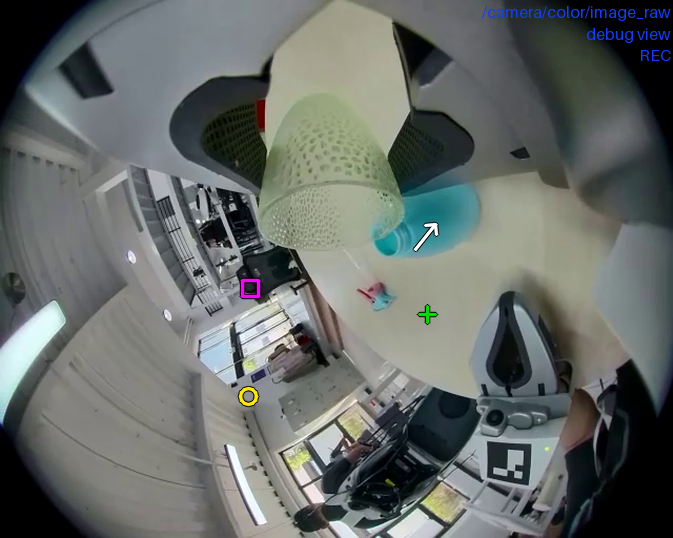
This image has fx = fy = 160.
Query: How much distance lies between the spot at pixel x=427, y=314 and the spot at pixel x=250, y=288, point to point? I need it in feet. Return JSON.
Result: {"value_ft": 6.0}
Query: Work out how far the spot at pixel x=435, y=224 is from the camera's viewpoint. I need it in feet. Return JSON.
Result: {"value_ft": 0.4}
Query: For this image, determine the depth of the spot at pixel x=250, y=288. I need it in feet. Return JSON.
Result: {"value_ft": 5.7}
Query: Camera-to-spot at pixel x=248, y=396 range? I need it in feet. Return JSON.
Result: {"value_ft": 11.3}
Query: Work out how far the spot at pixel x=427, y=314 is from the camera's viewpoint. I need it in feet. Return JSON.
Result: {"value_ft": 0.8}
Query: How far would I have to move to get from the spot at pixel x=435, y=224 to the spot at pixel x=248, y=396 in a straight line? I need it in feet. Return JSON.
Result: {"value_ft": 17.8}
